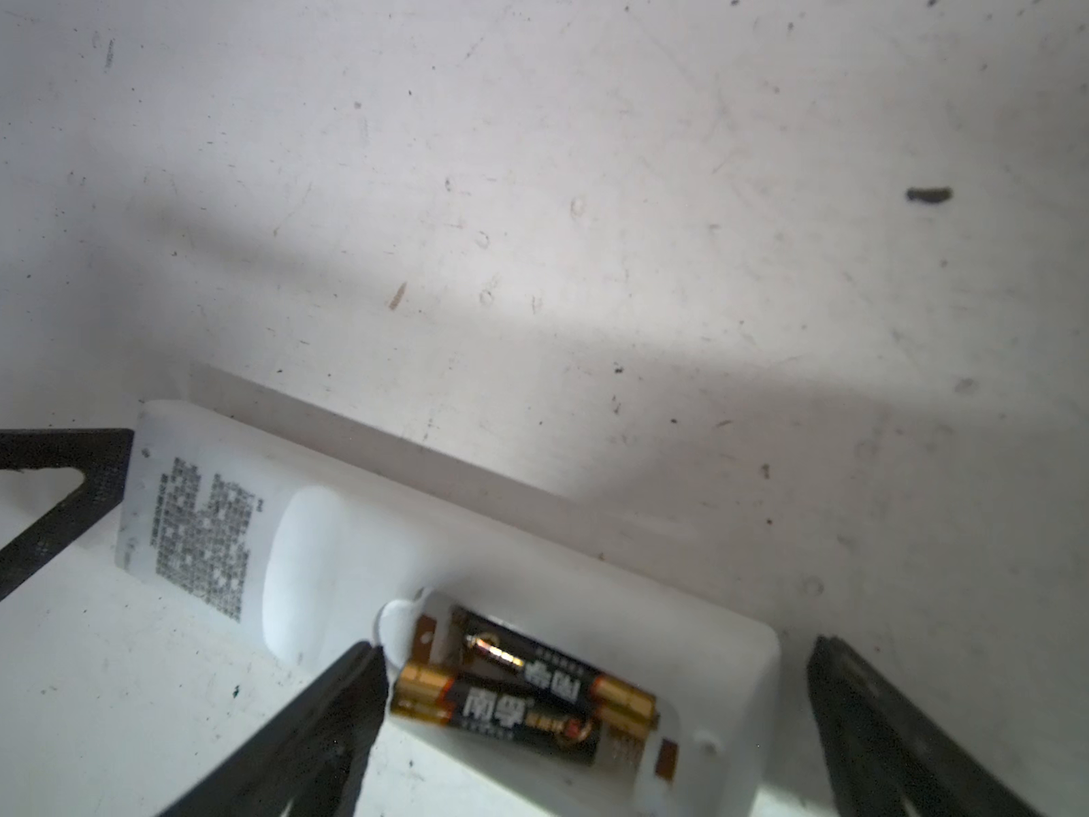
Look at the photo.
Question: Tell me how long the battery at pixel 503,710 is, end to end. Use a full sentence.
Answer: Taking its longest dimension, the battery at pixel 503,710 measures about 4.0cm.

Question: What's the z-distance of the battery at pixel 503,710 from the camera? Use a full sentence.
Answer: From the viewpoint of this photo, the battery at pixel 503,710 is 8.6cm away.

